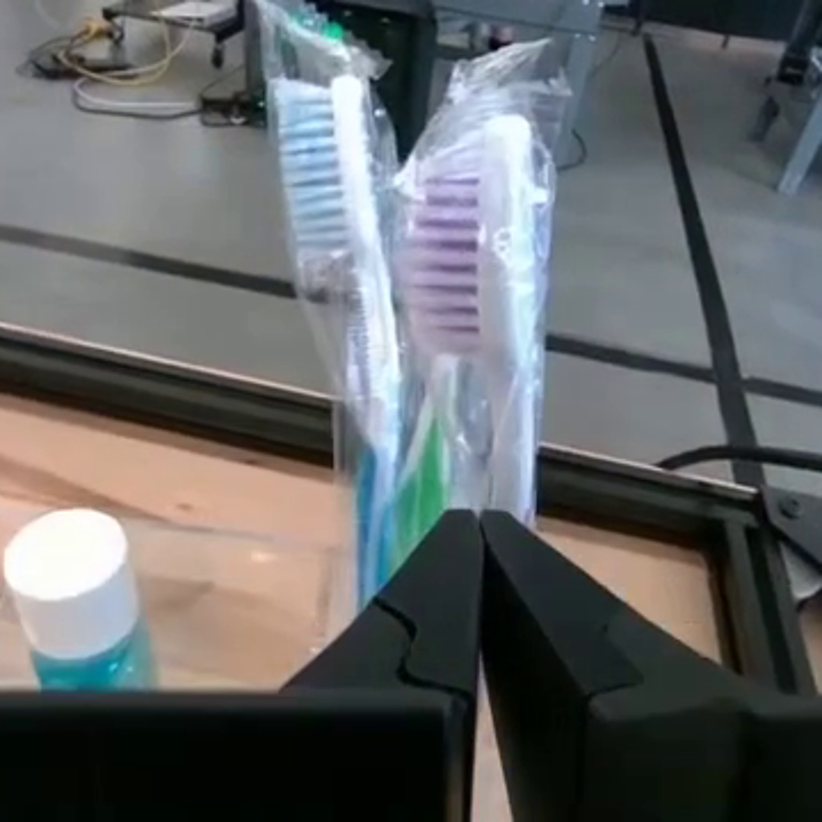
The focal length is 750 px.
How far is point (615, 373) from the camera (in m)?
1.88
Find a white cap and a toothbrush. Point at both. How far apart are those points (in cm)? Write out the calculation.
White cap: pixel (69, 574), depth ≈ 14.0 cm
Toothbrush: pixel (318, 113), depth ≈ 13.1 cm
Offset across the image ≈ 9.6 cm
Depth offset = 14.0 - 13.1 = 0.9 cm
Total distance = √(offset across the image² + depth offset²) = √(9.6² + 0.9²) = 9.6 cm
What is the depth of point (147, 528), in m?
0.27
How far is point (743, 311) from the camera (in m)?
2.19
